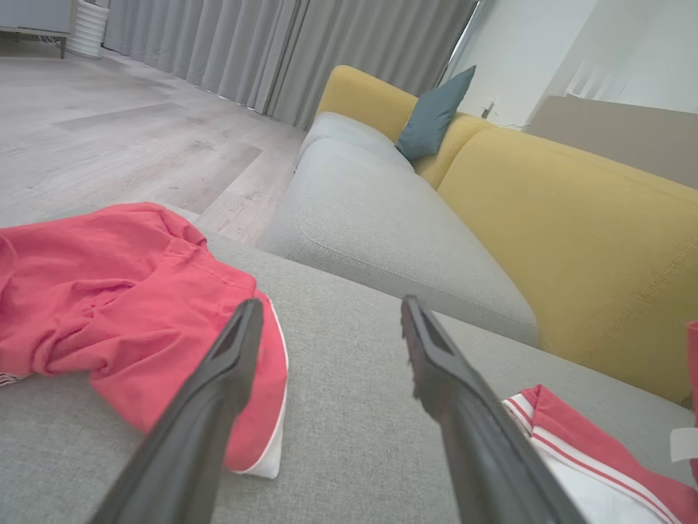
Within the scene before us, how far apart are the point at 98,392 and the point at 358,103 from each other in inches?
110.34

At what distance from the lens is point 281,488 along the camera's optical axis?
0.622 ft

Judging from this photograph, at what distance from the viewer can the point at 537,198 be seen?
962 millimetres

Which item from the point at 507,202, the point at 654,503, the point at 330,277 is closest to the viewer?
the point at 654,503

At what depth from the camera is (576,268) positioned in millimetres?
752

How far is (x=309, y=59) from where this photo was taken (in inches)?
131.11

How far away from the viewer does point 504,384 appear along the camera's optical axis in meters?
0.366

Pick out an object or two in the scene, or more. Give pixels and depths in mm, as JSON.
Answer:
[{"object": "crumpled red garment", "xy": [81, 305], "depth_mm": 209}]

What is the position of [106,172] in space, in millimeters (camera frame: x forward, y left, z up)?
(1189, 844, 312)

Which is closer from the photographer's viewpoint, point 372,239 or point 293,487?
point 293,487

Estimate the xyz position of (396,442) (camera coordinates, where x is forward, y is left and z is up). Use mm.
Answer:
(247, -34, -128)

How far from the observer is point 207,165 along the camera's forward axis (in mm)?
1646

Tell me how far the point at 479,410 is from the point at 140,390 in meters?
0.175

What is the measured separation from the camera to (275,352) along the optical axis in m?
0.259

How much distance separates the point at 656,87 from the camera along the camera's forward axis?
1.455 metres

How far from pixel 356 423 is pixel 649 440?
376mm

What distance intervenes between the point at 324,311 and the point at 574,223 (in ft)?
2.312

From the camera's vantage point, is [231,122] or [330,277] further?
[231,122]
